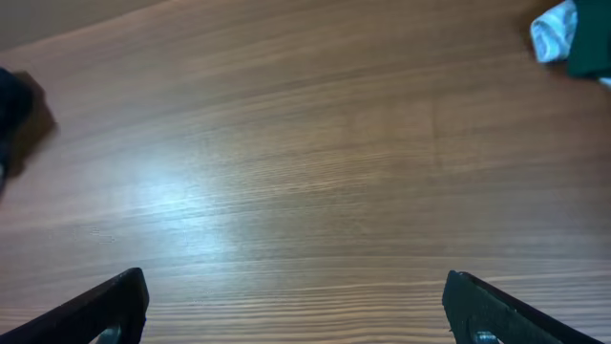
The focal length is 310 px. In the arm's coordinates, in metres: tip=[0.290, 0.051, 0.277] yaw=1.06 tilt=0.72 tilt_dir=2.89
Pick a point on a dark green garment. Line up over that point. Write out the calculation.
Dark green garment: pixel (590, 48)
Where the gripper would land: (355, 262)
Error right in the picture ≈ 0.261 m
Error up in the picture ≈ 0.226 m
Picture right, in the arm's axes = (cos(yaw), sin(yaw)) = (cos(1.06), sin(1.06)) = (0.489, 0.872)
Picture up, in the arm's axes = (-sin(yaw), cos(yaw)) = (-0.872, 0.489)
Move = error right * picture right + error up * picture up = 0.261 * (0.489, 0.872) + 0.226 * (-0.872, 0.489) = (-0.069, 0.338) m
Target = tip + move = (0.290, 0.051) + (-0.069, 0.338) = (0.221, 0.389) m
Length of the move = sqrt((-0.069)^2 + 0.338^2) = 0.345 m
Lined up to begin with (within 0.02 m)? 0.345 >= 0.02, so no
